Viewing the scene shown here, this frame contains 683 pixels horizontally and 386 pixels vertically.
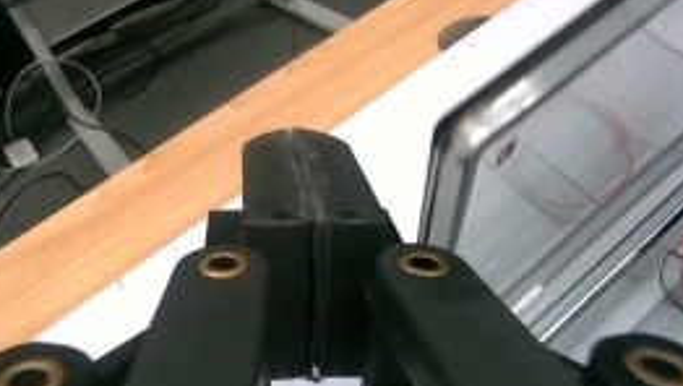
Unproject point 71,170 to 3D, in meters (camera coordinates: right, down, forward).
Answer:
(-0.703, -0.059, 1.397)

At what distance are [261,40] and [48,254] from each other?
4.782 ft

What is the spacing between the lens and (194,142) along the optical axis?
0.361m

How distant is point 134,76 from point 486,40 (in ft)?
4.945

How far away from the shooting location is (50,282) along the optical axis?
0.969 feet

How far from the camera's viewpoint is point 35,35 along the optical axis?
4.322 ft

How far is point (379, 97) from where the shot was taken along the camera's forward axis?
0.332 meters

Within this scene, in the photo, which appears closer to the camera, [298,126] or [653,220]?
[653,220]

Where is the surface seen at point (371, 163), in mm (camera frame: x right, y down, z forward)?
(14, -15, 297)

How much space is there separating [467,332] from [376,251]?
0.027 meters

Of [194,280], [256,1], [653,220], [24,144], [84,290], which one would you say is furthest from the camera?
[256,1]

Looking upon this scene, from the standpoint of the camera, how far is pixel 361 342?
93 mm

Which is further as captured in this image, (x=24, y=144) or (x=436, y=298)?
(x=24, y=144)

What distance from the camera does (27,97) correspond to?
1.436 m

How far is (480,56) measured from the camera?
34.4cm

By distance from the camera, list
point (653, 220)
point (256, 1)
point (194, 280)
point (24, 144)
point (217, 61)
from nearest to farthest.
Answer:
1. point (194, 280)
2. point (653, 220)
3. point (24, 144)
4. point (217, 61)
5. point (256, 1)

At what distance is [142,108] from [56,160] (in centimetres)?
27.5

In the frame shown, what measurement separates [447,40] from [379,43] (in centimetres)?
4.5

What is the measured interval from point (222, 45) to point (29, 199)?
2.360 ft

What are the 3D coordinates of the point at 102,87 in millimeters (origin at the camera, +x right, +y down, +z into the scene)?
(-718, -319, 1634)

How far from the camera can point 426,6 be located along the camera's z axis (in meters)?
0.424

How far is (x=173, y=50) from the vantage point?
1723 millimetres

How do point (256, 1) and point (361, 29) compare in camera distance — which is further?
point (256, 1)
